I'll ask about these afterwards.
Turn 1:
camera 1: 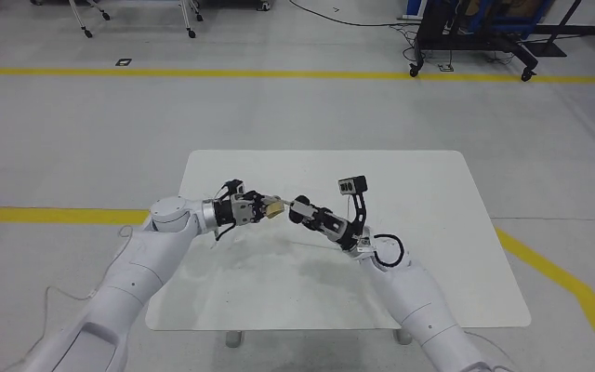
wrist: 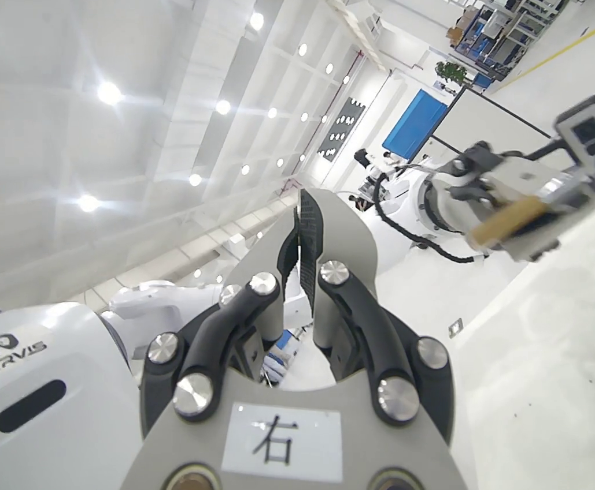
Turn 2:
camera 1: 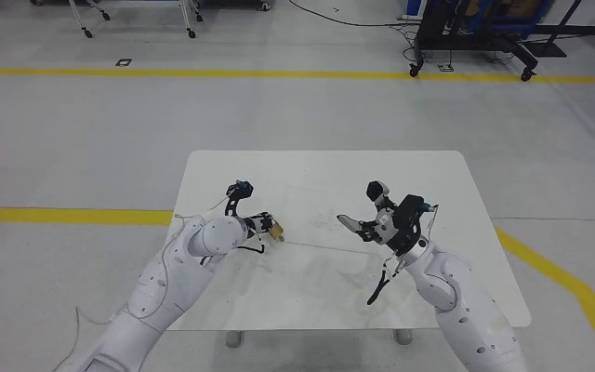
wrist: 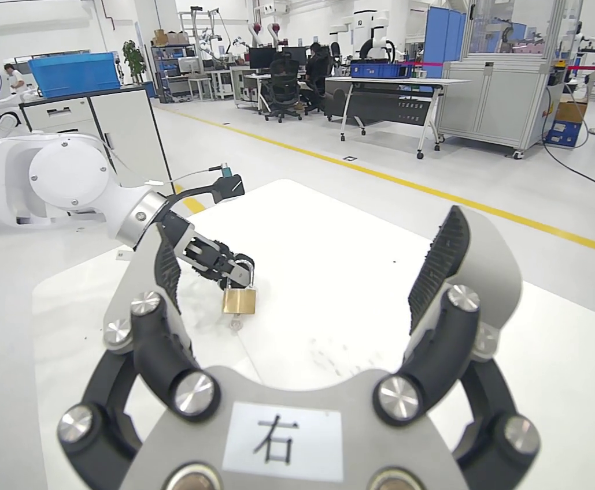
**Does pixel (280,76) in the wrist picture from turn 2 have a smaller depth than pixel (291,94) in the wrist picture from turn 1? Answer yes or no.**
yes

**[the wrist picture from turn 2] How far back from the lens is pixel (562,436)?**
26 cm

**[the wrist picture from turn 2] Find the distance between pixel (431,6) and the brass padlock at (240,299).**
697 cm

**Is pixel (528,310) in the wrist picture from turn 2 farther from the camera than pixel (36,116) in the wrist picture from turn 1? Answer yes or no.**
no

